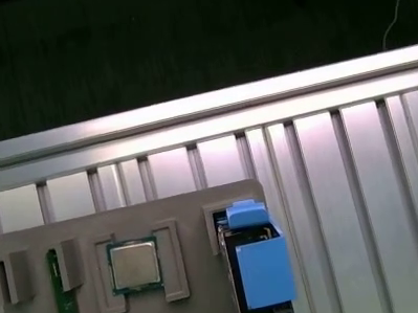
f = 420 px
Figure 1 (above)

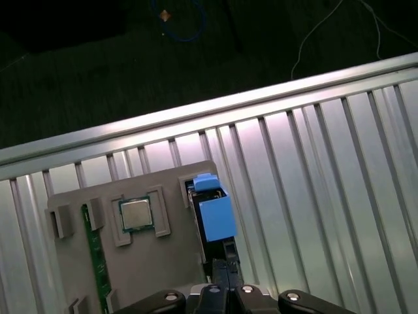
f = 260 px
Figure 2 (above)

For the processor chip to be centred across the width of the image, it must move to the right.
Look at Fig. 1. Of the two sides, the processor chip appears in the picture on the left.
